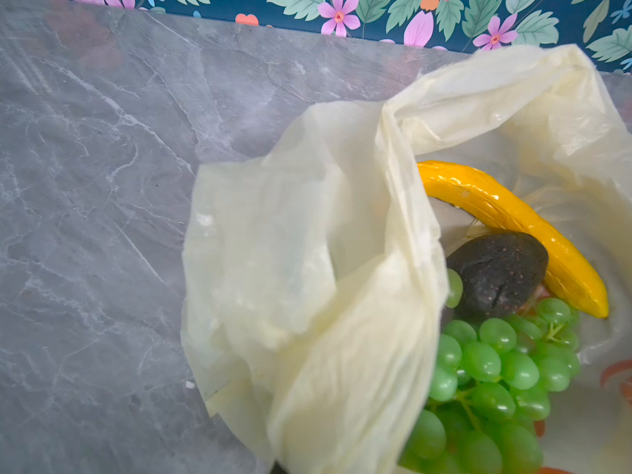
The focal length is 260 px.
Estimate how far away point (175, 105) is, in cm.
26.9
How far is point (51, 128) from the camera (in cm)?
23.8
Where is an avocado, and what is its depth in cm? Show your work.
Position in the image: (500, 262)
Endpoints: (493, 233), (506, 315)
Size in pixels = √((506 − 493)² + (315 − 233)²) = 83 px
Real size ≈ 5.3 cm
Distance = focal length × real size ÷ size in pixels = 260 × 5.3 ÷ 83 = 16.6 cm
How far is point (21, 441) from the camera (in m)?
0.144
